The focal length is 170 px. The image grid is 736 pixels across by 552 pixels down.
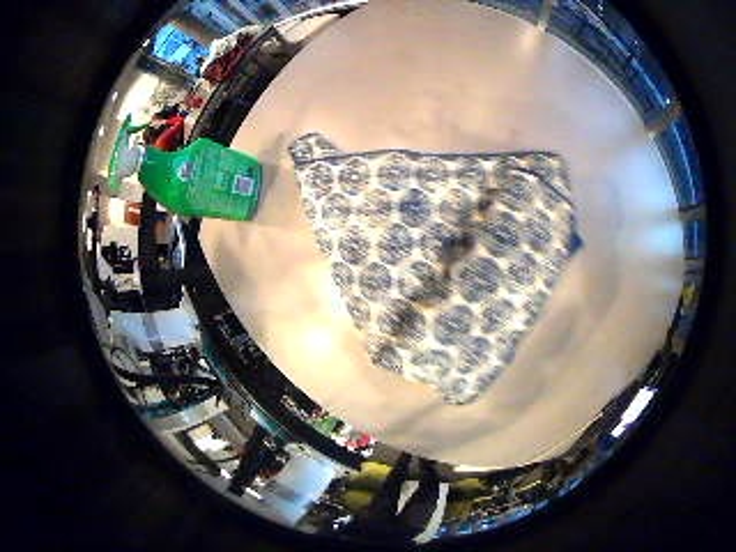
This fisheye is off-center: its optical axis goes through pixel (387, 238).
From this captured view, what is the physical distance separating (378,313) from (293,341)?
17.8 cm

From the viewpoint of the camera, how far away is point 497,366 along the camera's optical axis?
125 mm

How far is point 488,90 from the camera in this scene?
0.608 feet

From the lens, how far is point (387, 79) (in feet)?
0.72

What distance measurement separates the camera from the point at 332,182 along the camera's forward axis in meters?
0.18

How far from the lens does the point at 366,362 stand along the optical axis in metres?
0.19

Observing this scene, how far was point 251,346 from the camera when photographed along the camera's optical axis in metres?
0.43

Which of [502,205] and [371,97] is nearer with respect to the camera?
[502,205]

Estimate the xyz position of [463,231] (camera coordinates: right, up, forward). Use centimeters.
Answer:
(7.4, -0.2, 17.3)

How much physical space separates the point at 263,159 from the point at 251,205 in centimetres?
9.1

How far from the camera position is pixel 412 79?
21.0 centimetres

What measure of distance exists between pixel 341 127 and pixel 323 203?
127 millimetres

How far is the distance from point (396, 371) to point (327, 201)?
18.7cm

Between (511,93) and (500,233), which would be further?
(511,93)

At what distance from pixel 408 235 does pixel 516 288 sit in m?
0.11

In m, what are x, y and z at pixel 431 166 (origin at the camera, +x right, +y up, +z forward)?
(0.043, 0.070, 0.184)

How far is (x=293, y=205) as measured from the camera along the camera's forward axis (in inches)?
9.10

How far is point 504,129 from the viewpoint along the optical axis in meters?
0.18

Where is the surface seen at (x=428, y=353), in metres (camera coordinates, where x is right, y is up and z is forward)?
(0.031, -0.106, 0.127)

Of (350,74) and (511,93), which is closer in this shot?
(511,93)

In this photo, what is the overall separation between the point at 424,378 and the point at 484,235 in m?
0.14

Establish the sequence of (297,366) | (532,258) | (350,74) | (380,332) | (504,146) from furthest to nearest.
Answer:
(350,74) → (297,366) → (504,146) → (380,332) → (532,258)

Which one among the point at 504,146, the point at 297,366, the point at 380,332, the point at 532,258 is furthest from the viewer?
the point at 297,366
